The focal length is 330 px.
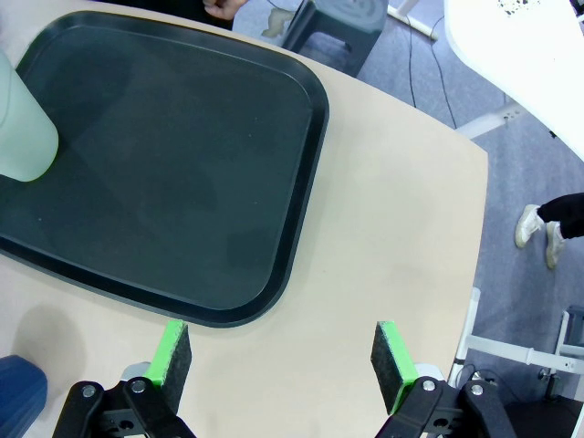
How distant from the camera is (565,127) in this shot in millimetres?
460

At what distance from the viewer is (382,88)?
53.09 inches

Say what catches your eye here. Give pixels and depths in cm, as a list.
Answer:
- tumbler [23,138]: 18.7 cm
- tray [182,164]: 27.9 cm

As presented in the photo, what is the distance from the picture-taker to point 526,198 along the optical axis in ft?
5.037

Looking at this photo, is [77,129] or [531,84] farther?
[531,84]

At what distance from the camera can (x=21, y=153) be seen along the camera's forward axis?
0.194 metres

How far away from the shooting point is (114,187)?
10.30 inches

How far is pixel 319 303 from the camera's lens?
304mm

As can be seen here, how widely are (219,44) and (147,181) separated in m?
0.155

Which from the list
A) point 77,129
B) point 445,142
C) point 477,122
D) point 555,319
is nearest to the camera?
point 77,129

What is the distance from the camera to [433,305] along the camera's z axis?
337mm

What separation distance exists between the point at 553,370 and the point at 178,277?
7.609 feet

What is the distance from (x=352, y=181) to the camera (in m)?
0.323

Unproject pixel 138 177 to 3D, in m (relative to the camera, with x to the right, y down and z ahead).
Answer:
(-0.137, -0.045, 0.268)

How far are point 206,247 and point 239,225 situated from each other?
35mm

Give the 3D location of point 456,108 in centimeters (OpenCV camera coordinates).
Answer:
(83.1, -61.0, 145.5)

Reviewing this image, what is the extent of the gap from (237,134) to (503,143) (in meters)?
1.778

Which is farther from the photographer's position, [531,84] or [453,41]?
[531,84]
